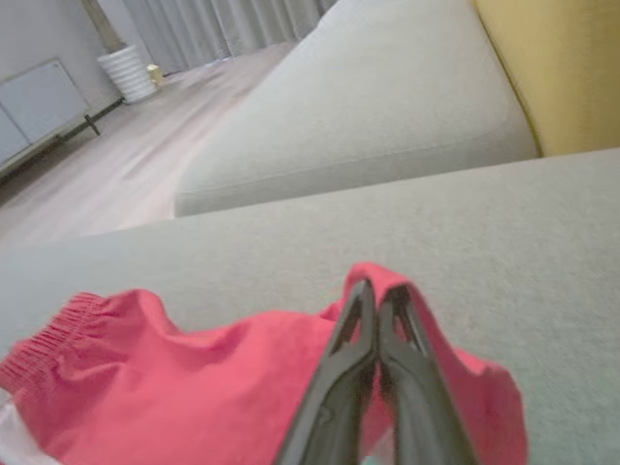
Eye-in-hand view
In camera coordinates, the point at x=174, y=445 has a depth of 0.162 meters.
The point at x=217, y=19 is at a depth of 3.752 meters.
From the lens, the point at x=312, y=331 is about 0.181 meters away.
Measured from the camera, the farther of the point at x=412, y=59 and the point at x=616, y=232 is the point at x=412, y=59.
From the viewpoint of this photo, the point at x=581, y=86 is 0.406 meters away.
